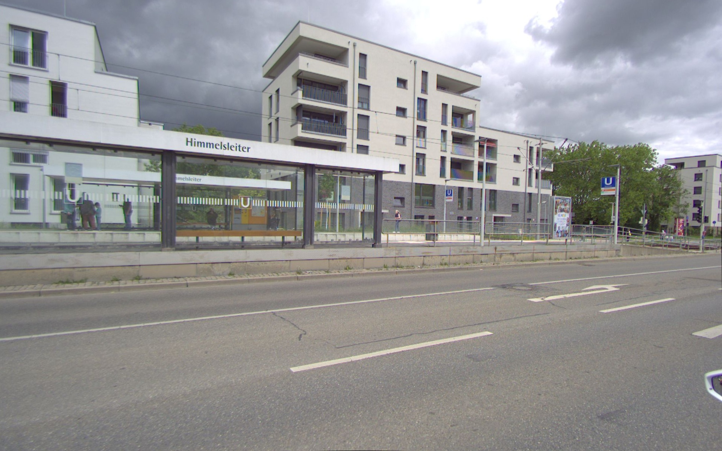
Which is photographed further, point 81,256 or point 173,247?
point 173,247

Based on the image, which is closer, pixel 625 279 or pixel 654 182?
pixel 625 279

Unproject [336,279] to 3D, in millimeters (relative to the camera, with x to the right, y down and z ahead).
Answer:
(-738, 1337, 10138)

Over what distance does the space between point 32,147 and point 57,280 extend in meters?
2.66

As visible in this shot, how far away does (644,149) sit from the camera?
218 ft

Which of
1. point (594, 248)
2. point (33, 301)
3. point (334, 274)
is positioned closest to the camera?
point (33, 301)

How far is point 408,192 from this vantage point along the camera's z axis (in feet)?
131

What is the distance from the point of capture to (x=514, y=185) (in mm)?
48885

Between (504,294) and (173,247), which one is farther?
(173,247)

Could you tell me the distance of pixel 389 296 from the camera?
26.0ft

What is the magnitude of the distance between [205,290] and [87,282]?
244cm

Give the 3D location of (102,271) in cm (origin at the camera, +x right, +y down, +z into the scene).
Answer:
(-572, 91, 810)

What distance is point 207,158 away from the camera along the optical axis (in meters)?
9.22

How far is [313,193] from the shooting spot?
1071cm

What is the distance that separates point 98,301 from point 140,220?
6.89ft

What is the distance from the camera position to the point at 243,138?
367 inches

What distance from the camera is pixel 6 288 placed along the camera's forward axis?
23.6ft

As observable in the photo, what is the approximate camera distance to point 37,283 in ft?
24.7

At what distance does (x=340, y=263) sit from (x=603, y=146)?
7688 cm

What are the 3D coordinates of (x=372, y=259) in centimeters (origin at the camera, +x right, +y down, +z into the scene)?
(26, 93, 1167)

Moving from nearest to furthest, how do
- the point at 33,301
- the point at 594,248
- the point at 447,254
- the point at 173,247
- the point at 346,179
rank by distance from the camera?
the point at 33,301 < the point at 173,247 < the point at 447,254 < the point at 594,248 < the point at 346,179

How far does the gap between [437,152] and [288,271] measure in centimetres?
3456

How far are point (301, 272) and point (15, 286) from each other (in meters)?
5.93
